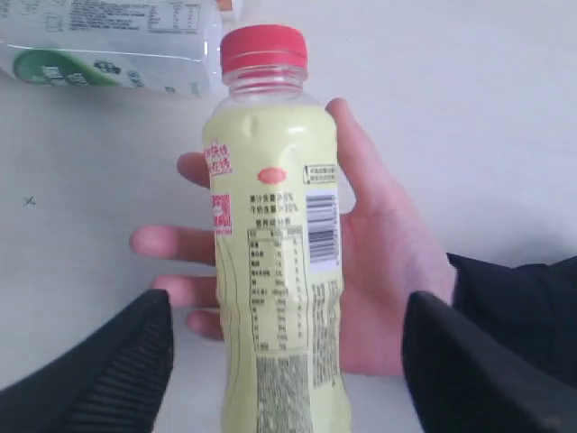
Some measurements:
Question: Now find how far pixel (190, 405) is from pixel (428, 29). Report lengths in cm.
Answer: It's about 32.5 cm.

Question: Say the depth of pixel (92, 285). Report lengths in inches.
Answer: I'd estimate 12.3 in.

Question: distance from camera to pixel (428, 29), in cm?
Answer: Approximately 34.8 cm.

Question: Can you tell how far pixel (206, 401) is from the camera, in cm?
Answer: The depth is 30.1 cm.

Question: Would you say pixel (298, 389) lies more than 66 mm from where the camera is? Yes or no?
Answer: yes

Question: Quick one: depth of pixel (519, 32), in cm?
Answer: Roughly 35.0 cm.

